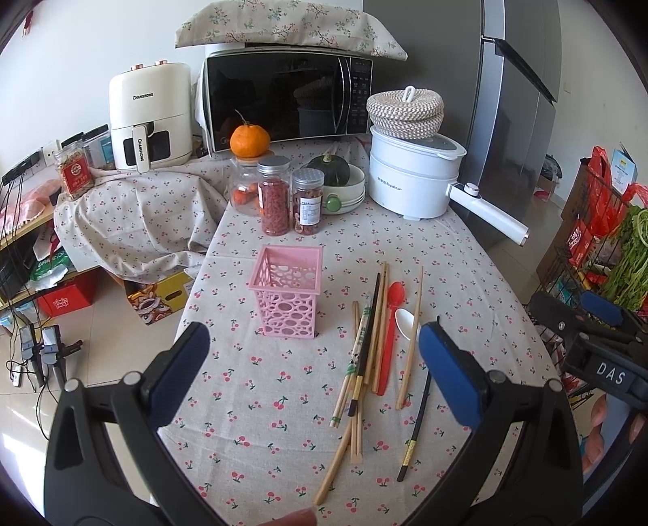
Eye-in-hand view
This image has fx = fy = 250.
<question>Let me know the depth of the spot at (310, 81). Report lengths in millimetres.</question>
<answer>Roughly 523 millimetres.</answer>
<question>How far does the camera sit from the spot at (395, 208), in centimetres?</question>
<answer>It's 54.2 centimetres away.</answer>
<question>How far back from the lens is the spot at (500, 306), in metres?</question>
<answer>It's 0.351 metres away.</answer>
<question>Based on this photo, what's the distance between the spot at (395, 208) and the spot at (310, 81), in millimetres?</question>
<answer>About 387 millimetres.</answer>
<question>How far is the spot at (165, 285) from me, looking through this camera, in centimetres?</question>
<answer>Maybe 62.5 centimetres.</answer>
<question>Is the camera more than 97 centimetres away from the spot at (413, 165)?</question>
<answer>no</answer>
